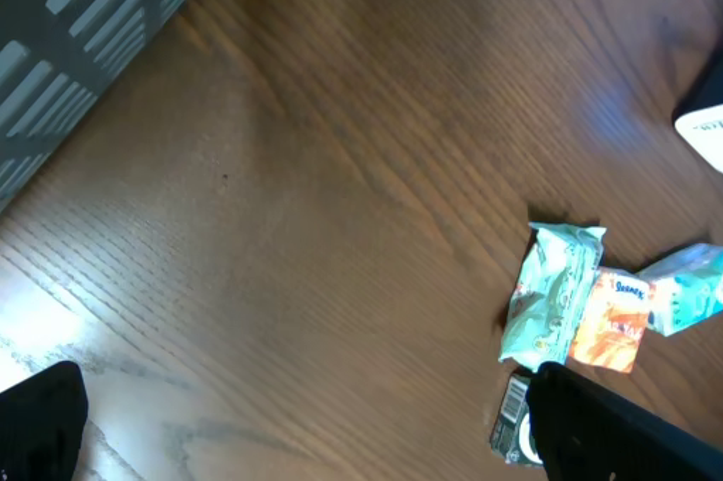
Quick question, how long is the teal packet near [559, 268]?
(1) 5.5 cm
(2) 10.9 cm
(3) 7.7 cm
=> (2) 10.9 cm
